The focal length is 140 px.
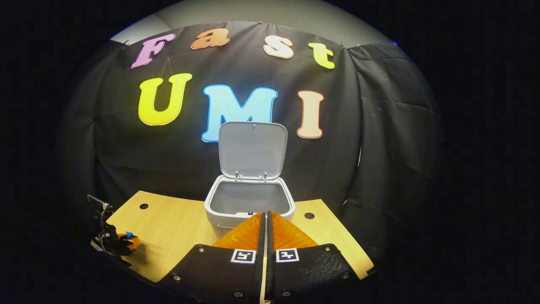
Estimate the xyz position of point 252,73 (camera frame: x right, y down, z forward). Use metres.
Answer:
(-0.079, -0.435, 0.518)

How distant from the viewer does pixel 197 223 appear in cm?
44.2

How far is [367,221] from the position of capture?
2.164 ft

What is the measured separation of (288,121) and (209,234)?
0.67m

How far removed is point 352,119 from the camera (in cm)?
72.1

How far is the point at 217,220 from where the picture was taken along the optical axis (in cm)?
23.0

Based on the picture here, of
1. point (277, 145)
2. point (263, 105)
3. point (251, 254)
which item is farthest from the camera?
point (263, 105)

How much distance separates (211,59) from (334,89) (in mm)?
707

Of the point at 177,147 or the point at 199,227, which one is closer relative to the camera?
the point at 199,227

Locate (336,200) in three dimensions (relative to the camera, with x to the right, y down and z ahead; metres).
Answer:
(0.495, 0.380, 0.861)

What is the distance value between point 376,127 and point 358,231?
0.85m

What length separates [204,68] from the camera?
0.44 metres

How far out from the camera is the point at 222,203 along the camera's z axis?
0.38m

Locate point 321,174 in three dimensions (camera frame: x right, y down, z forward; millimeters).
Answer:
(319, 133, 775)

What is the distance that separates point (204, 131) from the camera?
53.0cm

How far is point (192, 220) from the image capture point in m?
0.45

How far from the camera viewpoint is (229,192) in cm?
40.6

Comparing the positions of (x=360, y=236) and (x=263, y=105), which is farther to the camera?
(x=360, y=236)

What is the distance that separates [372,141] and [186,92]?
1.06 m

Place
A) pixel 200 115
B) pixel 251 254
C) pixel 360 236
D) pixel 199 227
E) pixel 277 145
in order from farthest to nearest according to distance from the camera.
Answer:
pixel 360 236 > pixel 200 115 > pixel 199 227 > pixel 277 145 > pixel 251 254

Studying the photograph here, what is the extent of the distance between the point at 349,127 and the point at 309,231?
71.8 cm

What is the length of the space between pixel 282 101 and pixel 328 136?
35.0 centimetres

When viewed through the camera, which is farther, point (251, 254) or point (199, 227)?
point (199, 227)
